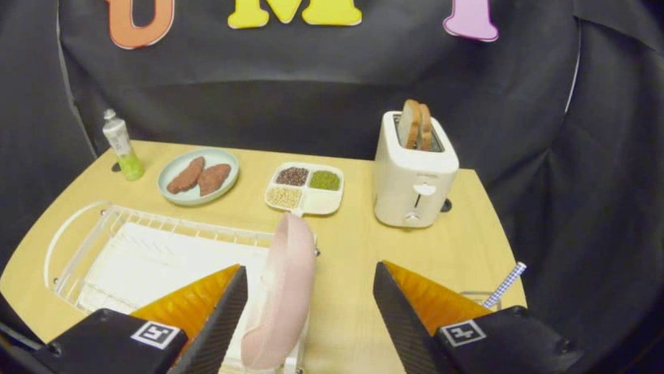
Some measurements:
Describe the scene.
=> A light wooden table stands in front of a black cloth backdrop with colorful letters hanging on it. On the table are several kitchen and food items, including a toaster, a dish rack, a bottle and some dishes of food. Two dark gripper fingers with orange parts reach in from the bottom.
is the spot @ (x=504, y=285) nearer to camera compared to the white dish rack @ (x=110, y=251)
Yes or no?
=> Yes.
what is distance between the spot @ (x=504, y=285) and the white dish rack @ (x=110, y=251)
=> Around 25.5 in.
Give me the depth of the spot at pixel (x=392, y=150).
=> Around 16.6 in.
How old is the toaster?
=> I can't tell the toaster's age from a photo.
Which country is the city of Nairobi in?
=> Nairobi is in Kenya.
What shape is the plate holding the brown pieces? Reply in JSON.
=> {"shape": "round"}
